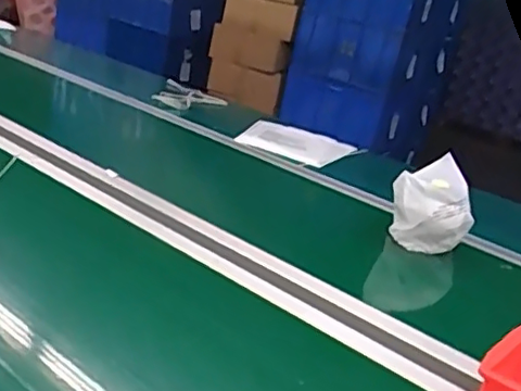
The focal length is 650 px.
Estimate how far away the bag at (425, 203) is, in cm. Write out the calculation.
Opposite edges: (446, 153), (446, 252)
Physical span ≈ 18.0 cm
Span in pixels = 252 - 153 = 99 px
Distance from the camera = focal length * physical span / span in pixels = 650 * 18.0 / 99 = 118.2 cm
